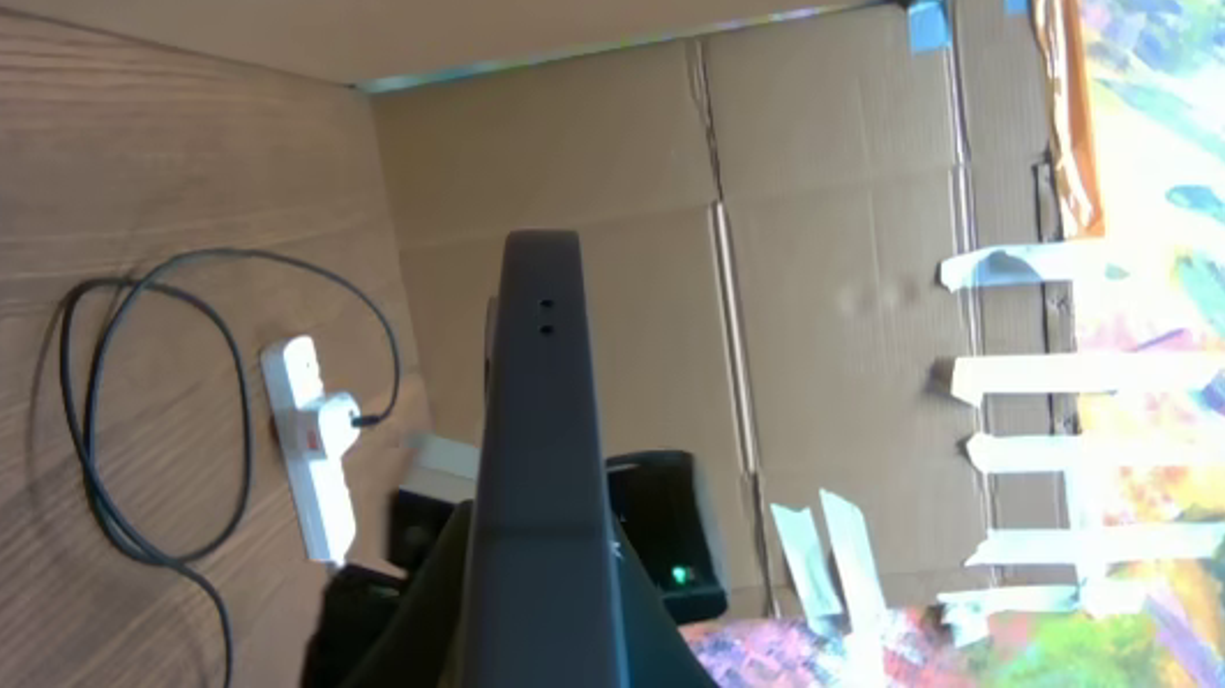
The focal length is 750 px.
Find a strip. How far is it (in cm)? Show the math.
Pixel: (1062, 372)
Endpoints: (951, 381), (1216, 372)
Apparent span = √((1216 - 951)² + (381 - 372)²) = 265 px
Physical span ≈ 31.6 cm
Distance = focal length × physical span / apparent span = 750 × 31.6 / 265 = 89.4 cm
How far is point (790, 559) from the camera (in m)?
1.045
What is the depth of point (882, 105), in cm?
92.6
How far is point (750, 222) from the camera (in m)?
0.973
